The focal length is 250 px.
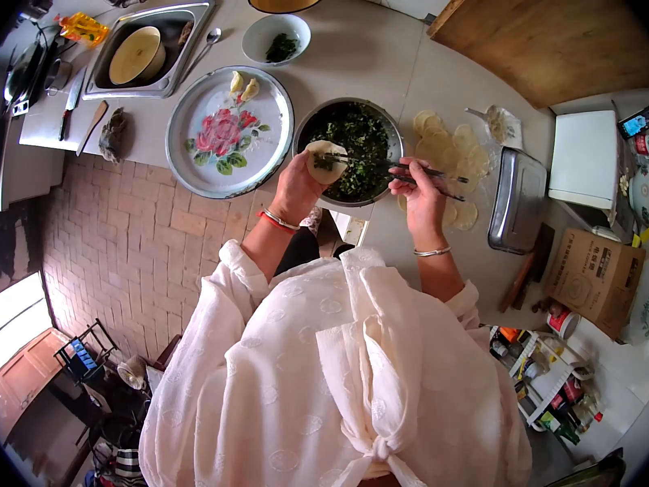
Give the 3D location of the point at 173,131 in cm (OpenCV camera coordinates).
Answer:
(-37.0, -27.4, 48.2)

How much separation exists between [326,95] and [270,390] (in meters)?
0.55

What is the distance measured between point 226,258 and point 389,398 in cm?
30.4

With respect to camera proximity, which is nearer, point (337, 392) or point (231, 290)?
point (337, 392)

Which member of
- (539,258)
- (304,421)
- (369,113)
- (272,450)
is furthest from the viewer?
(539,258)

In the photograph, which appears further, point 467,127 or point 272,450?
point 467,127

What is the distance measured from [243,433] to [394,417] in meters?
0.11

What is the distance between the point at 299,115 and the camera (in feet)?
1.59

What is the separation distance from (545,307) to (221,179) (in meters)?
1.15

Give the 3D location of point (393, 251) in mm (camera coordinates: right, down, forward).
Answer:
(164, 19, 578)

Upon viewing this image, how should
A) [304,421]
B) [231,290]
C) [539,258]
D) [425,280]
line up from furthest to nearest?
[539,258] → [425,280] → [231,290] → [304,421]

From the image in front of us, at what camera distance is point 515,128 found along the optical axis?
0.50 meters

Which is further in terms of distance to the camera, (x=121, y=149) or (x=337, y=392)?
(x=121, y=149)

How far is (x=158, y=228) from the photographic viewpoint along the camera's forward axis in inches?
50.99

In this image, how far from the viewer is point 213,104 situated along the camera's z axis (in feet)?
1.59

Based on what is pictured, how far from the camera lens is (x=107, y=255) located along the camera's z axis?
4.372ft

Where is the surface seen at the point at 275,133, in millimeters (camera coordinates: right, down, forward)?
(-109, -244, 513)

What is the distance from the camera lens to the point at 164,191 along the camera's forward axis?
1227 mm

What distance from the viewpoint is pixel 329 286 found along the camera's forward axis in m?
0.26

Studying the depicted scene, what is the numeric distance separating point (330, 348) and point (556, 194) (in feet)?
2.60

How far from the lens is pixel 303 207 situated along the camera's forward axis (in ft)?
1.34

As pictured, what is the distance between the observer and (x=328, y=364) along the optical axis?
0.608 ft

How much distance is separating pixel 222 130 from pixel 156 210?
109.7cm
